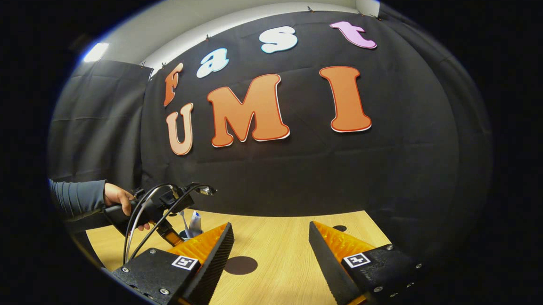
<question>am i right that the spot at pixel column 183, row 227 is further from camera than the spot at pixel column 187, row 58
(yes/no)</question>
<answer>no</answer>
<question>Please tell me the depth of the spot at pixel column 264, row 165 as seen from the camera. [cm] Round it.</question>
<answer>59</answer>
<question>In three-dimensional space, how far apart are the spot at pixel column 378, row 183 and the spot at pixel column 187, row 58? [cm] Round it.</question>
<answer>139</answer>
<question>Tell me how far it is between the spot at pixel column 208, row 166 and the spot at pixel column 183, row 227. [cm] Round it.</question>
<answer>36</answer>
<question>depth of the spot at pixel column 313, row 70
[cm] Round it.</question>
<answer>49</answer>
<question>Find the distance between the spot at pixel column 378, row 183 and the camera. [cm] Round it.</question>
<answer>45</answer>
<question>What's the depth to the spot at pixel column 208, row 166? [cm] Round it.</question>
<answer>70</answer>
<question>The spot at pixel column 313, row 70 is how far from the spot at pixel column 264, row 165? [cm] Round it.</question>
<answer>48</answer>
